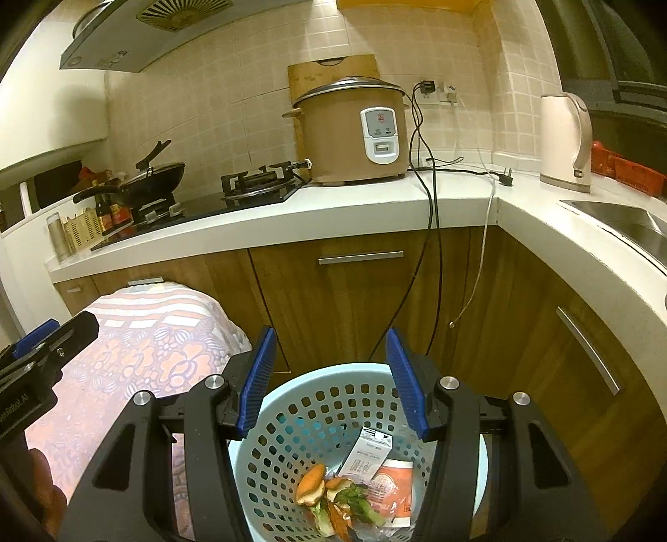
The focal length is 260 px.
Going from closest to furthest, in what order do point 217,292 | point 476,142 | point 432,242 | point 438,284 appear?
point 432,242 < point 438,284 < point 217,292 < point 476,142

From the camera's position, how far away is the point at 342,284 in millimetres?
469

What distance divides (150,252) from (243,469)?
1.514 feet

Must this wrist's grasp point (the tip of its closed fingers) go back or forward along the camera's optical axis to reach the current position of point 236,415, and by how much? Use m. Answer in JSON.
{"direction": "back", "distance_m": 0.064}

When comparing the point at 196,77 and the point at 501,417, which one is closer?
the point at 501,417

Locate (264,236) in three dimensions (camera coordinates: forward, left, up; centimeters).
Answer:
(41.9, 11.4, 5.9)

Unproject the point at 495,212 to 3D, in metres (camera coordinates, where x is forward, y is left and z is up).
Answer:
(0.357, -0.270, 0.098)

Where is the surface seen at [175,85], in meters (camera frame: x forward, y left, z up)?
(0.742, 0.691, 0.815)

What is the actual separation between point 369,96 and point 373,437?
62.2 cm

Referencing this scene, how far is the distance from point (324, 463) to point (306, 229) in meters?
0.41

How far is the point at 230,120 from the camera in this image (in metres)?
0.83

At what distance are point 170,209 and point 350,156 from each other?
45.0 centimetres

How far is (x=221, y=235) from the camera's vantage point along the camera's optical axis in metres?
0.42

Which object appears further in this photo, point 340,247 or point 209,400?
point 340,247

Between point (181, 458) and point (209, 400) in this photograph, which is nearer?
point (209, 400)

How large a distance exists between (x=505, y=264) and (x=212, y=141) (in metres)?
1.07

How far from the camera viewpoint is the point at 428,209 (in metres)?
0.37

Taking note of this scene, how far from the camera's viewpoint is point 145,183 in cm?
60.7

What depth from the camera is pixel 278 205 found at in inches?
18.09

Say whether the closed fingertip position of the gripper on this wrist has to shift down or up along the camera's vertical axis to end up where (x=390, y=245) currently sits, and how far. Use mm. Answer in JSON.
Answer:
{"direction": "up", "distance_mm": 79}

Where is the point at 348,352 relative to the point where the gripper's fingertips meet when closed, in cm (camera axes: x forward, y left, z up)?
(42.4, -3.3, -14.5)

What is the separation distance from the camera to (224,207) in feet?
1.75

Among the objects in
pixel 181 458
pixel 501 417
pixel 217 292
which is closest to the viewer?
pixel 501 417

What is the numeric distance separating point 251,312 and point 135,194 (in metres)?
0.56

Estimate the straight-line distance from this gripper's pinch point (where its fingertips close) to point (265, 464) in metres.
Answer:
0.26

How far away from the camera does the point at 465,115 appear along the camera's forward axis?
751mm

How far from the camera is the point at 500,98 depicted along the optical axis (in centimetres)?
61.8
